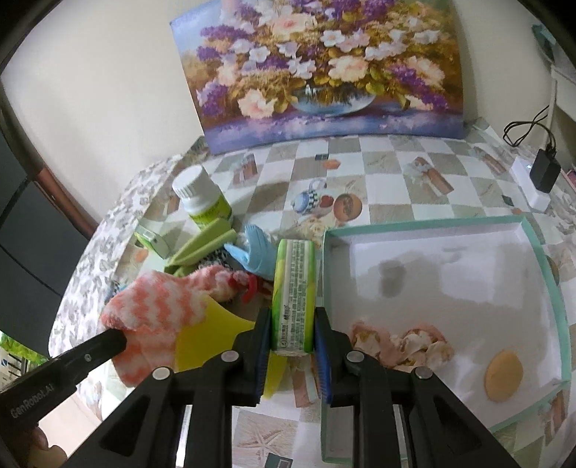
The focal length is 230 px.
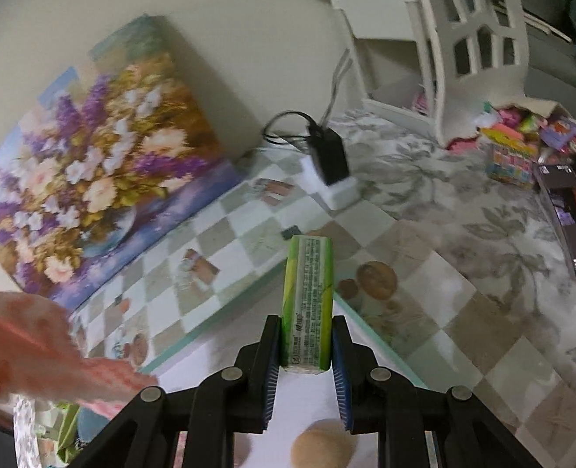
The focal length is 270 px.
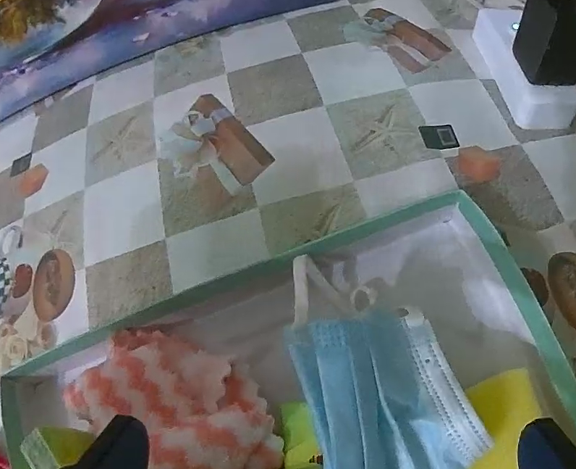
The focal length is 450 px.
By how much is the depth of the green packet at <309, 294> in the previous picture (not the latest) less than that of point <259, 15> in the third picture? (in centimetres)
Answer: 26.2cm
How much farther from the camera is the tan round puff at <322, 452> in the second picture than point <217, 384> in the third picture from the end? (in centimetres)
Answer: 10.7cm
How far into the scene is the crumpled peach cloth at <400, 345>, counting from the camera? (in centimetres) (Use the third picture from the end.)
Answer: 15.4cm
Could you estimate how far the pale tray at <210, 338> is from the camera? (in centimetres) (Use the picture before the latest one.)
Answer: 29.1cm
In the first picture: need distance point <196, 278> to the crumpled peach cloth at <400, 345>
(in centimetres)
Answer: 21.6cm
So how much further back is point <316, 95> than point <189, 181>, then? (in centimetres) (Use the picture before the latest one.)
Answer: 8.3cm
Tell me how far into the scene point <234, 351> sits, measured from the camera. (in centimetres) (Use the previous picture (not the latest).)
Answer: 27.3cm
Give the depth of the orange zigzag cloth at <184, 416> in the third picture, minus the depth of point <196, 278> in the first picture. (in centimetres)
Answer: -5.8cm
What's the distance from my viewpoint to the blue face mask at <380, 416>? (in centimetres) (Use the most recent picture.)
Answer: 15.9cm
